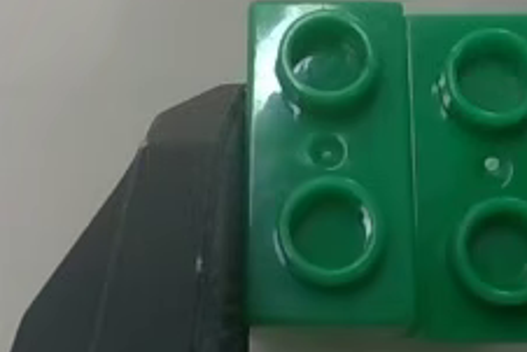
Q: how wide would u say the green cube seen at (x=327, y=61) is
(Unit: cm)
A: 1.5cm
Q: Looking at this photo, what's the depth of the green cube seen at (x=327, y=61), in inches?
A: 3.6in
